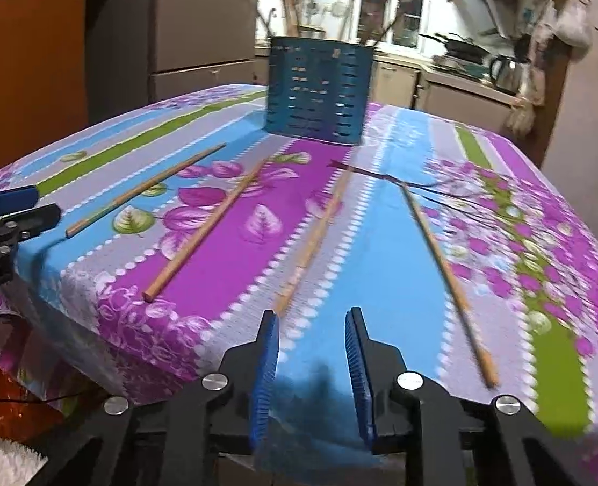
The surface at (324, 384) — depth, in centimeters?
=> 14.2 cm
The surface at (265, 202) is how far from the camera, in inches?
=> 10.8 in
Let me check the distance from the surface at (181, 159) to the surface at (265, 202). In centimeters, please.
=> 14.5 cm
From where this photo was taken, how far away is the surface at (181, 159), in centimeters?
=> 35.3 cm
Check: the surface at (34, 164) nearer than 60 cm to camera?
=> yes
